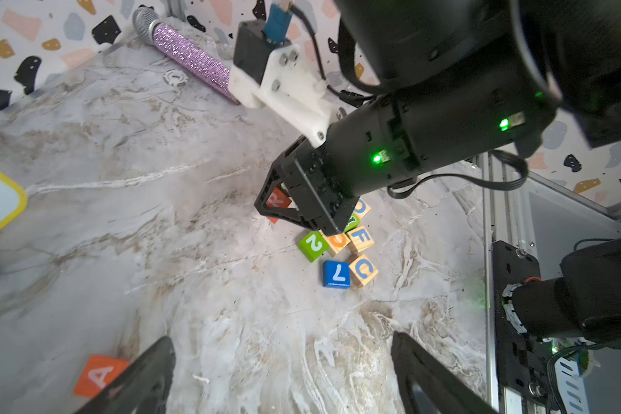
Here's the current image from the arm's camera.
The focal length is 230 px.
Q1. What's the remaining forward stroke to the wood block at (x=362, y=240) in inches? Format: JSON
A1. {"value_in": 8.1}

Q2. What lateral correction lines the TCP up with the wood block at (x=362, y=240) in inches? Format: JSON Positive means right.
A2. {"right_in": 4.1}

